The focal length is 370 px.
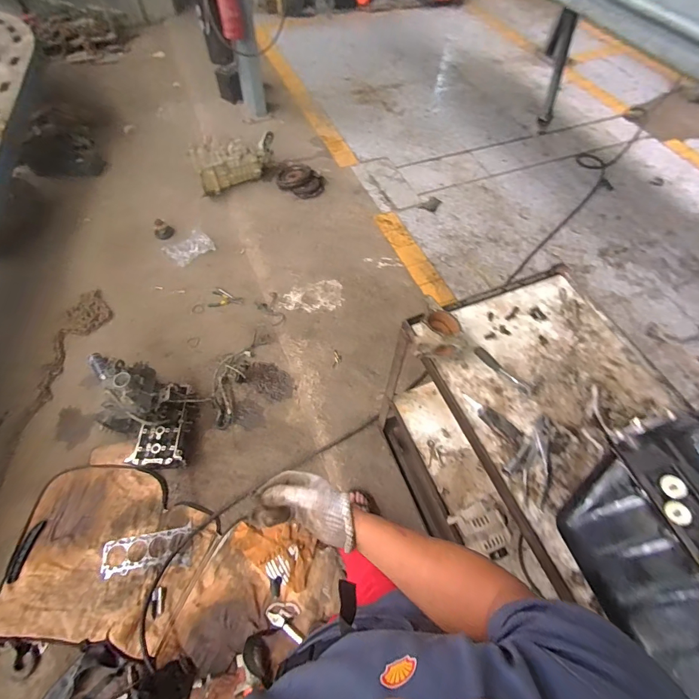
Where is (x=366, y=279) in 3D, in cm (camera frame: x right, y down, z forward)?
(9.5, -39.8, 210.0)

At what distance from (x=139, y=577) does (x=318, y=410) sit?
940 mm

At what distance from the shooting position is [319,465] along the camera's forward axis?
158.2 centimetres

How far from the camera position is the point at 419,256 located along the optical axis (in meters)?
2.18

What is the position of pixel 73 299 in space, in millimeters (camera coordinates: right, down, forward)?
(-1568, -289, 2095)

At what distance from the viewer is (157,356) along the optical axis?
1.94 meters

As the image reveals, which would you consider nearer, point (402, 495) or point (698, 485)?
point (698, 485)

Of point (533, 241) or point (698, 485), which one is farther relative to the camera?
point (533, 241)

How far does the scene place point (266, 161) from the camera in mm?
2427

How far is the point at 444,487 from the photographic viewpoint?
3.718ft

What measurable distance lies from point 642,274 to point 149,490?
287.2 cm

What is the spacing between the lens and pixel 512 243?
2.29 metres

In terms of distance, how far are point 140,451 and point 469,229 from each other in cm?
214.9

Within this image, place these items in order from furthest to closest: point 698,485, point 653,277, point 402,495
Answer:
point 653,277 → point 402,495 → point 698,485

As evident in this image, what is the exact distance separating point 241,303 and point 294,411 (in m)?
0.70

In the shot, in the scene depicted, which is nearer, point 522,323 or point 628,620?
point 628,620

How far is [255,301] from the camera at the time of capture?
6.663 feet

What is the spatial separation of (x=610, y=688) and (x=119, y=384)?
1633 mm

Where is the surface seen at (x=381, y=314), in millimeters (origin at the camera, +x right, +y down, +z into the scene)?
(175, -192, 2020)

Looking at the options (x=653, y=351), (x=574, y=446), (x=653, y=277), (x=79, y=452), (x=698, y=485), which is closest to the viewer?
(x=698, y=485)

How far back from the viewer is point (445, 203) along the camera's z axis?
2419 millimetres

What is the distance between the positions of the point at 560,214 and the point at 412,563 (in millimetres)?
2583

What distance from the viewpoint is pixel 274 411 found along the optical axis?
1756 mm
